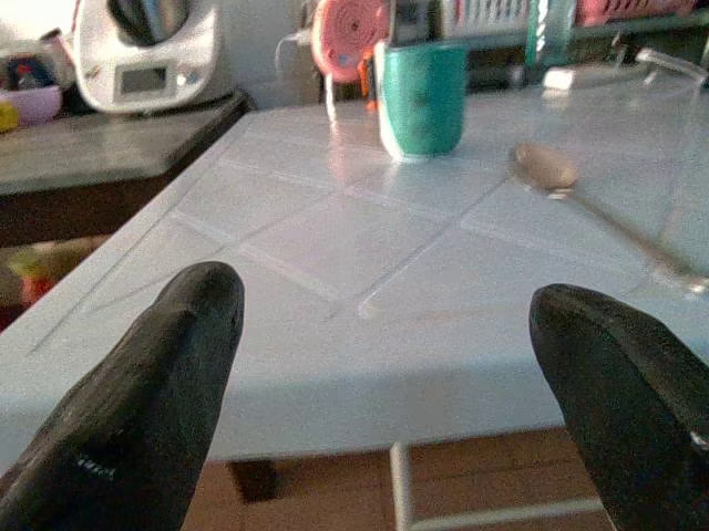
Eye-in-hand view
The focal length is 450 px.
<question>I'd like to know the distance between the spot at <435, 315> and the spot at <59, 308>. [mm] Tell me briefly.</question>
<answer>As the crow flies, the spot at <435, 315> to the spot at <59, 308> is 180mm.</answer>
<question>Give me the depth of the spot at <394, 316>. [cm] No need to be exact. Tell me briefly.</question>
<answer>The distance between the lens and the spot at <394, 316> is 19cm.</answer>
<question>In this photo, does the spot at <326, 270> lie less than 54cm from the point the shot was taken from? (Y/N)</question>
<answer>Y</answer>
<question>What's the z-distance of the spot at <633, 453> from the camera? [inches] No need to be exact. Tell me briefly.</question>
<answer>The range from the camera to the spot at <633, 453> is 3in.</answer>
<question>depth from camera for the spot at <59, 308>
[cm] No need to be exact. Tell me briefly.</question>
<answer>The z-distance from the camera to the spot at <59, 308> is 22cm.</answer>
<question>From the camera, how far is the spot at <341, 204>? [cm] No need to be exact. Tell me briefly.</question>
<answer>Relative to the camera, the spot at <341, 204> sits at a depth of 31cm.</answer>
